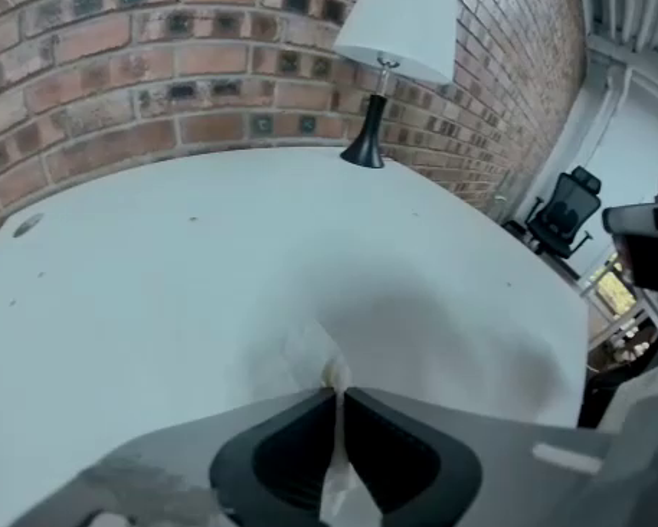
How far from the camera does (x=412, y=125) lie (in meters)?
0.582

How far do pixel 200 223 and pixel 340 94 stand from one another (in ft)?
1.398

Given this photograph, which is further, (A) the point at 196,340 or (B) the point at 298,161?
(B) the point at 298,161

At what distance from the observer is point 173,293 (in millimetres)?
137

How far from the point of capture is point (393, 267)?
0.198m

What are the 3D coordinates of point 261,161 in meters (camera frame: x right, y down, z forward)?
(-0.115, -0.174, 0.348)

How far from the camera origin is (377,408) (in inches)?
3.03

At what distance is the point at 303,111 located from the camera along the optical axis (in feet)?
1.335

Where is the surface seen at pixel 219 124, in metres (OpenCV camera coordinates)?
(-0.197, -0.256, 0.340)

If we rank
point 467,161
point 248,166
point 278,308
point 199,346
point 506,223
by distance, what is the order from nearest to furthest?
point 199,346 → point 278,308 → point 248,166 → point 467,161 → point 506,223

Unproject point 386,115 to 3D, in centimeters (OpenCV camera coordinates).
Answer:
(15.1, -39.5, 51.5)

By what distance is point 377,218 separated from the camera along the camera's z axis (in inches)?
10.33

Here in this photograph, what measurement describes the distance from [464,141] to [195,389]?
3.590 feet

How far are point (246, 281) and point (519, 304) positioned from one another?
10.79 inches

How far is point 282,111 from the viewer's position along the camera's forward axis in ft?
1.268

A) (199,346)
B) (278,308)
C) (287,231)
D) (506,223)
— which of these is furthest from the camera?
(506,223)

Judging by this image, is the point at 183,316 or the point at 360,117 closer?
the point at 183,316

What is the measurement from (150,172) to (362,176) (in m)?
0.352

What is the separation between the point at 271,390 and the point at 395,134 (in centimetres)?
68.3

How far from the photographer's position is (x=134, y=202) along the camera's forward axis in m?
0.215

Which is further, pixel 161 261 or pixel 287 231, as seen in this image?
pixel 287 231

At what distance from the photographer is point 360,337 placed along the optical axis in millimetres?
138

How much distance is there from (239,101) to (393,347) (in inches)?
17.69
